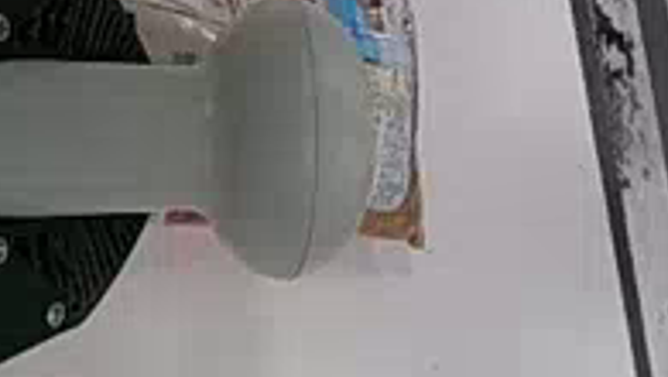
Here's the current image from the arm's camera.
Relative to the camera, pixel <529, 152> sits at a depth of 48 cm.
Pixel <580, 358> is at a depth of 48 cm.
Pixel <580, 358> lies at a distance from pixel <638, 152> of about 215 cm.
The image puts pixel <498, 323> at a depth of 43 cm.
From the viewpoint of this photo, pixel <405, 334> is 37 cm away.
